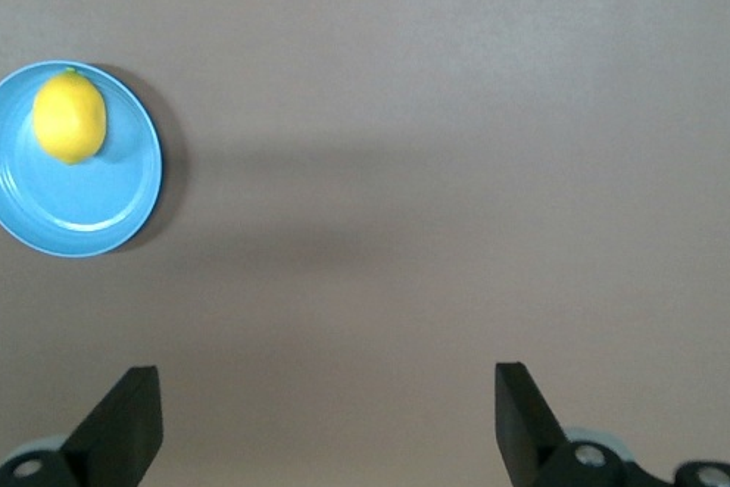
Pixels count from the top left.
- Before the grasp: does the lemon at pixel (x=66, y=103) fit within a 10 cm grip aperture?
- Yes.
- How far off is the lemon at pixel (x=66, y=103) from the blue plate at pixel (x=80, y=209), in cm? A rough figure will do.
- Approximately 12 cm.
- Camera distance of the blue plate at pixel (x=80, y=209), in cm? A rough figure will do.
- Approximately 59 cm.
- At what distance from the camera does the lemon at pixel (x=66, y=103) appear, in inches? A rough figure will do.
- Approximately 20 in.
